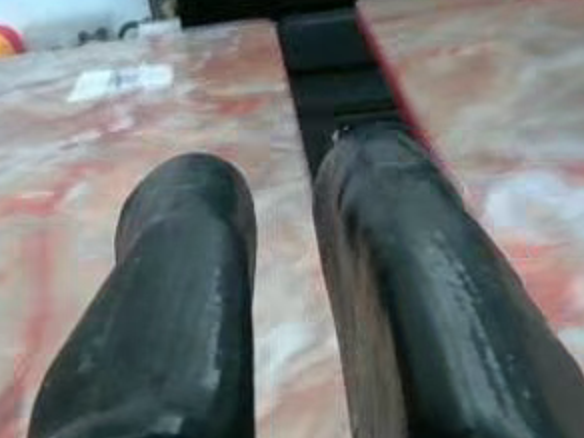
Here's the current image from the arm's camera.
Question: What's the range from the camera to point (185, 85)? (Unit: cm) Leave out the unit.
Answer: 76.9

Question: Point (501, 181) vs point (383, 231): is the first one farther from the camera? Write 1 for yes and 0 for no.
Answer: 1

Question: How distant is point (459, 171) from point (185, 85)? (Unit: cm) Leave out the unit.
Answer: 35.7

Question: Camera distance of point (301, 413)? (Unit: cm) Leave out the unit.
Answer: 31.4

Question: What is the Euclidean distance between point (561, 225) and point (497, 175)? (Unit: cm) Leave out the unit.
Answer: 7.2

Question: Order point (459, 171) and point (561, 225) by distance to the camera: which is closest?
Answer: point (561, 225)

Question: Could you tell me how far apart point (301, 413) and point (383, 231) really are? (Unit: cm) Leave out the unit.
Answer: 24.6

